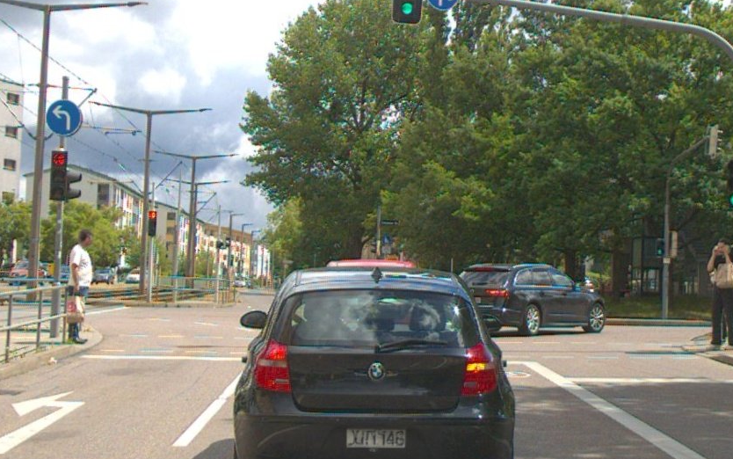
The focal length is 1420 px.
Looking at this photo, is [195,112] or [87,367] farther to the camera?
[195,112]

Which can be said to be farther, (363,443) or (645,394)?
(645,394)

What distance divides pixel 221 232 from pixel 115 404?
47371 mm

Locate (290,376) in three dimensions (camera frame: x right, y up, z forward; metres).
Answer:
(-0.43, -0.79, 7.98)

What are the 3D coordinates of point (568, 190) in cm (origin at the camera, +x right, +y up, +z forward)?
(882, 164, 6178)

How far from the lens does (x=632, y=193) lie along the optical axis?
49.9 m

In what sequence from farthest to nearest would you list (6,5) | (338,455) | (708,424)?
(6,5) → (708,424) → (338,455)

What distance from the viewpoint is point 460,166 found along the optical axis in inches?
2588

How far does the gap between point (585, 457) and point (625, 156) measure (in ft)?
135

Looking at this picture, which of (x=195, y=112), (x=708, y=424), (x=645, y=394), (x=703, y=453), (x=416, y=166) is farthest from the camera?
(x=195, y=112)

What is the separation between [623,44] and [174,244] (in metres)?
19.4

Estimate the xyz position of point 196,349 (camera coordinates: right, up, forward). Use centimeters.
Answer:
(-274, -184, 2299)

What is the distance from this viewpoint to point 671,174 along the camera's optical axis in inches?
1954

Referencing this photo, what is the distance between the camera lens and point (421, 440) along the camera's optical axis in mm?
7891

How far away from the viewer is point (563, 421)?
43.7 ft

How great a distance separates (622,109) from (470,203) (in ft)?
33.2

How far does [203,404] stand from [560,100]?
1673 inches

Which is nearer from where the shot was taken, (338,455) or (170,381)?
(338,455)

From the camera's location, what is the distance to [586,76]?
56828 millimetres

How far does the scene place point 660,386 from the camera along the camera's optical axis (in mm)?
17129

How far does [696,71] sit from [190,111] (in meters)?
33.9

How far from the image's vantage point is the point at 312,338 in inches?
311

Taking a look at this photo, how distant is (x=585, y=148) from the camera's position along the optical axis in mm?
62933
